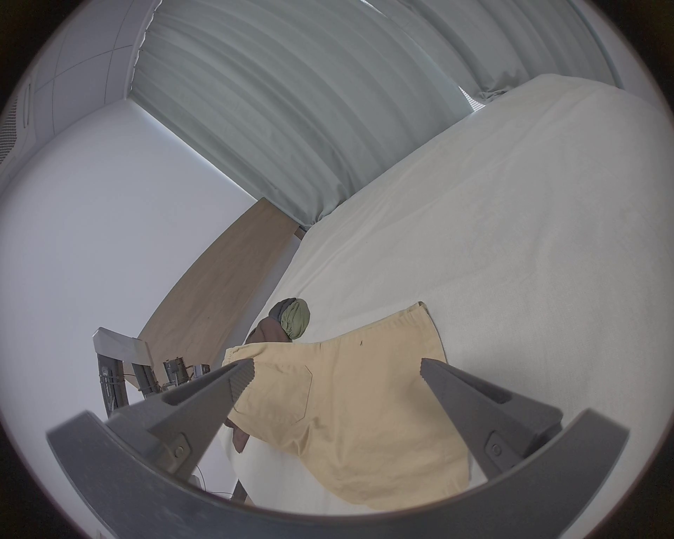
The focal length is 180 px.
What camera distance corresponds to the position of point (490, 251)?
0.738ft

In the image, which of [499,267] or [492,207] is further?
[492,207]

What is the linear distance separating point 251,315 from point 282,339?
1.919ft

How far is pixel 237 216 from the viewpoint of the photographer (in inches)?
49.22

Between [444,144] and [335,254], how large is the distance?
673 millimetres

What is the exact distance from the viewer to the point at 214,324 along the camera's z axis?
2.739 ft

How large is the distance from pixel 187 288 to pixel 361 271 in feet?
3.078

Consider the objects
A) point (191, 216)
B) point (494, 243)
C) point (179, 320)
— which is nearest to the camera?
point (494, 243)

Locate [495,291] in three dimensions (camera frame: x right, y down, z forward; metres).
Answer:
(0.207, 0.027, 0.189)

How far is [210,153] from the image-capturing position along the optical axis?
1105 mm

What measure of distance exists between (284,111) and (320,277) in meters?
1.063

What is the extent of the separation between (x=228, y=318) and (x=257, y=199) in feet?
3.253

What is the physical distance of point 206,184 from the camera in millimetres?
1146

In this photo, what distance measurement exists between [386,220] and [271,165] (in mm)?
1072

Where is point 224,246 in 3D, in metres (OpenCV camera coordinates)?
(-0.709, -0.152, 1.036)

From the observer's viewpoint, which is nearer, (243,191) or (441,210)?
(441,210)

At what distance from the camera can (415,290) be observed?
0.305 meters

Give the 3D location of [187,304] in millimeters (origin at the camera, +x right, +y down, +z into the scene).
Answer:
(-783, 178, 783)

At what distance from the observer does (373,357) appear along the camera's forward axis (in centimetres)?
28.3

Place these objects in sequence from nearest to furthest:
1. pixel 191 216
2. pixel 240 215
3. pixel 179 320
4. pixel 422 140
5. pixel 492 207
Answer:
pixel 492 207, pixel 179 320, pixel 422 140, pixel 191 216, pixel 240 215

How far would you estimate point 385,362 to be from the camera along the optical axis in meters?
0.259

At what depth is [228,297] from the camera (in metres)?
0.939

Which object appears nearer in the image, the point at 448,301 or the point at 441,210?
the point at 448,301
